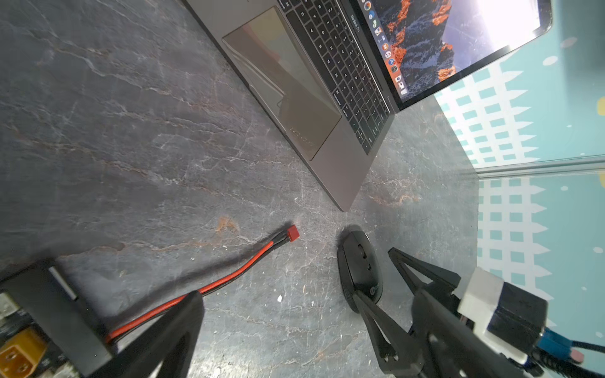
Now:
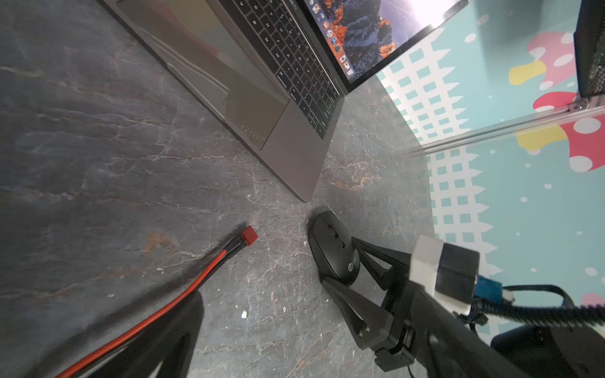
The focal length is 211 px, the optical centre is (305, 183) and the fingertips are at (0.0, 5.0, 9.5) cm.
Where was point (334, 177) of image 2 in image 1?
[373, 191]
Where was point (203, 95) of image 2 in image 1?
[271, 110]
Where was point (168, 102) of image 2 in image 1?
[245, 115]
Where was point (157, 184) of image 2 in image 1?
[231, 179]
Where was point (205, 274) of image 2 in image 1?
[255, 258]
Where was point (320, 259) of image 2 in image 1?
[345, 274]
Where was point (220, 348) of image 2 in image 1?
[258, 321]
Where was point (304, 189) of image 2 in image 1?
[343, 199]
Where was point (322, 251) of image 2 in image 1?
[349, 267]
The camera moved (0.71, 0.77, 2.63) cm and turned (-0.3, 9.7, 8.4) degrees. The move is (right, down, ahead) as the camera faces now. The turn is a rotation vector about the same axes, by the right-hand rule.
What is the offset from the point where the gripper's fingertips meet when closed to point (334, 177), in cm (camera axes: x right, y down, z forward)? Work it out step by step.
Match in image 1: (373, 191)
Lens distortion: small
Corrected for the turn = (373, 191) rotated by (0.3, -9.7, -8.4) degrees = (336, 183)
Shift in y = 183 - 177 = 6 px, too small to triangulate
Depth by eye: about 31.5 cm
Right of the camera = (x - centre x) * depth / focal length = (334 - 305) * 31.5 / 211 = 4.3 cm
Down from the camera = (y - centre y) * depth / focal length = (177 - 183) * 31.5 / 211 = -0.9 cm
Offset = (right, down, depth) - fingertips = (4.3, -0.9, 31.5) - (0.0, 5.0, 9.5) = (4.3, -5.9, 22.0) cm
Would closing now pinch that exact spot? no
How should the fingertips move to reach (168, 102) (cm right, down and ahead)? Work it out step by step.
Match in image 1: (245, 115)
Lens distortion: small
Corrected for the turn = (245, 115) rotated by (0.3, -9.7, -8.4) degrees = (194, 122)
Shift in x = 194 - 168 = 26 px
Pixels from centre = 194 - 305 = -111 px
Depth = (focal length * move right - pixels from centre * move ahead) / shift = (211 * 0.71 - (-111) * 2.63) / 26 = (149.81 - (-291.93)) / 26 = 441.74 / 26 = 17.0 cm
Right of the camera: about -11.1 cm
Down from the camera: about -6.1 cm
Offset = (right, down, depth) - fingertips = (-11.1, -6.1, 17.0) - (0.0, 5.0, 9.5) = (-11.1, -11.1, 7.5) cm
Would closing now pinch that exact spot? no
